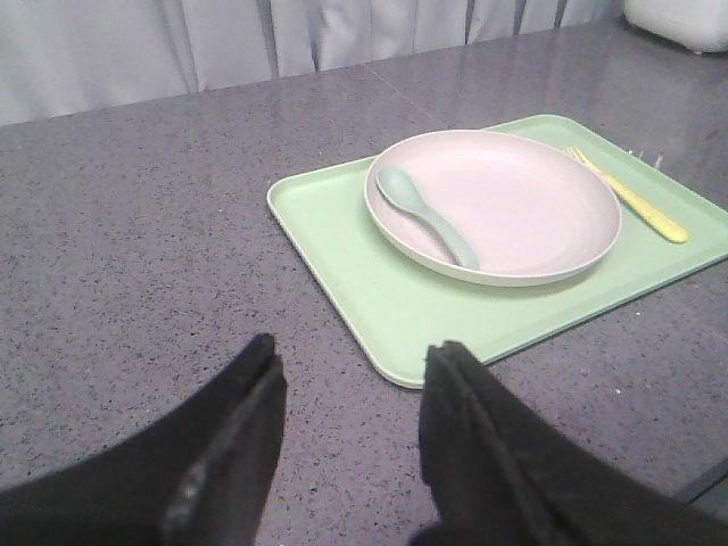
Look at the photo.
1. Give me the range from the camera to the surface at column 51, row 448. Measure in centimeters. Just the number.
32.9
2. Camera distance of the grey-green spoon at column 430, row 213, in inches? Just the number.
19.6
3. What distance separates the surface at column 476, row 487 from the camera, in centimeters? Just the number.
8.8
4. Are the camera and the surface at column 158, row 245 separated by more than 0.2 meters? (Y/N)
Y.
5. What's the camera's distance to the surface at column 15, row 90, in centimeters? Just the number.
61.2
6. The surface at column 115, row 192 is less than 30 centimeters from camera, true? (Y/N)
N.
